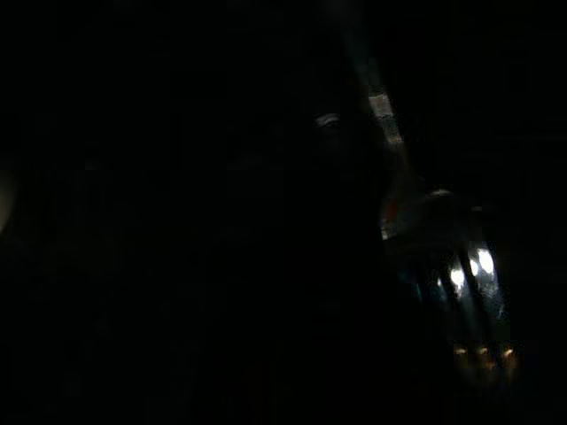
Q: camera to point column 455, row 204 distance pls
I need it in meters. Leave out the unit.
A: 0.164
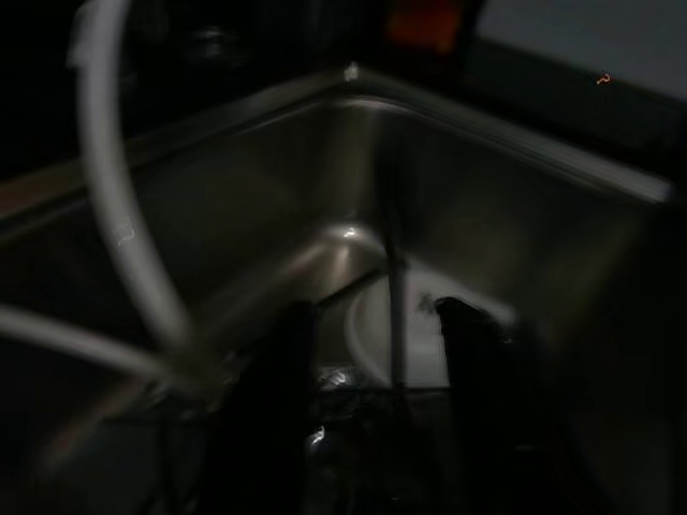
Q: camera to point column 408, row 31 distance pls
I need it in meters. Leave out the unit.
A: 0.507
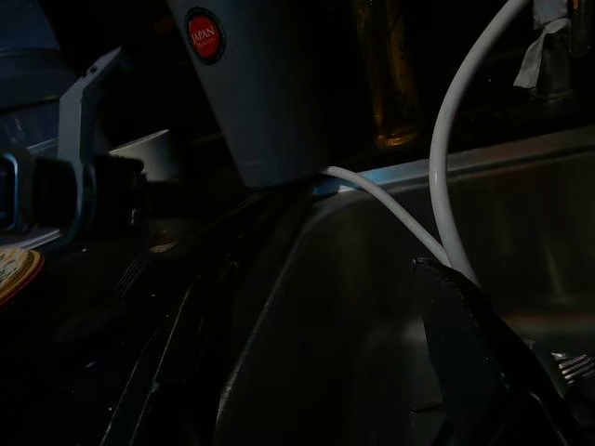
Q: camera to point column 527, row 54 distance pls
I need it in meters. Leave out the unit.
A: 0.347
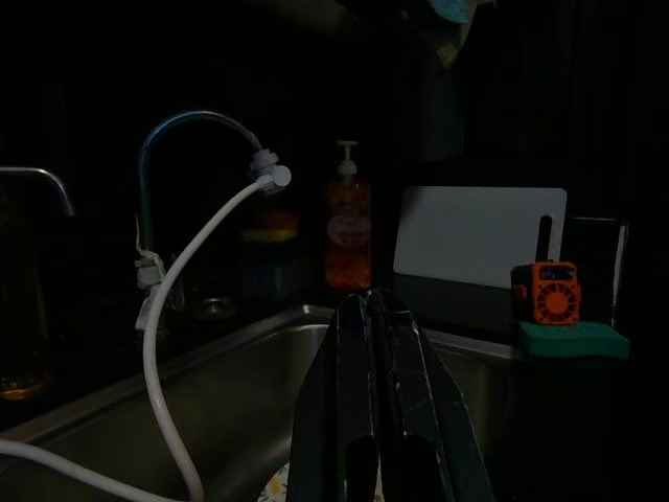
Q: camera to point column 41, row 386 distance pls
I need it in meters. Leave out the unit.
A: 0.451
